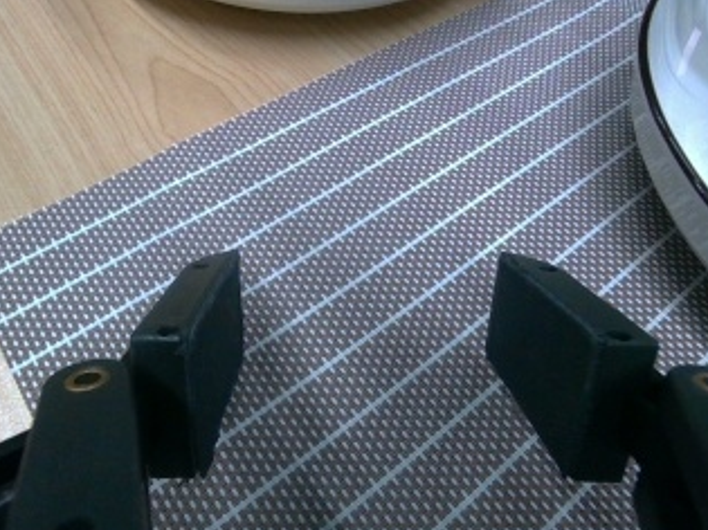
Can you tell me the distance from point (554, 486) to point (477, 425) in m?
0.018

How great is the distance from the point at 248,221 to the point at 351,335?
40 mm

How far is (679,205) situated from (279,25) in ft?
0.430

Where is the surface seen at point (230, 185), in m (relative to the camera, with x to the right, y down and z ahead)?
(-0.033, -0.021, 0.130)

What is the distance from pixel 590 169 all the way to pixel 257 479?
0.405 ft

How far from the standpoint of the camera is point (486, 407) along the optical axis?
0.352 ft

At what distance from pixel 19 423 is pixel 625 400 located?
10.8 cm

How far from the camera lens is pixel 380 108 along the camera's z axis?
151 mm

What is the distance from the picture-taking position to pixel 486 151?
0.479ft

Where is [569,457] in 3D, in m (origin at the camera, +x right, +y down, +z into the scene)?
(0.030, 0.027, 0.070)

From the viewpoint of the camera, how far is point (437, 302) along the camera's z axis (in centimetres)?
11.9

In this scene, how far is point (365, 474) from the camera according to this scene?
0.097m

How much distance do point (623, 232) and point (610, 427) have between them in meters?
0.084

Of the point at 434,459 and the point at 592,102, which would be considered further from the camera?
the point at 592,102

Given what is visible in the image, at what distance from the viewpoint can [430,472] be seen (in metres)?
0.099

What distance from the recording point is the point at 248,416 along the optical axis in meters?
0.100

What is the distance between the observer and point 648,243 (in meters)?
0.135

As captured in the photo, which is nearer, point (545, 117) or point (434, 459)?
point (434, 459)

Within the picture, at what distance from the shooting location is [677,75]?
0.495 ft

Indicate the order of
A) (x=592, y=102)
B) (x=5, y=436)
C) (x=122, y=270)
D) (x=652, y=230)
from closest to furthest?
(x=5, y=436), (x=122, y=270), (x=652, y=230), (x=592, y=102)

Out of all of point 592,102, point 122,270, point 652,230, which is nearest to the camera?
point 122,270

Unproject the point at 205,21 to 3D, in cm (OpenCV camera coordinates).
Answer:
(-5.1, -8.4, 16.4)
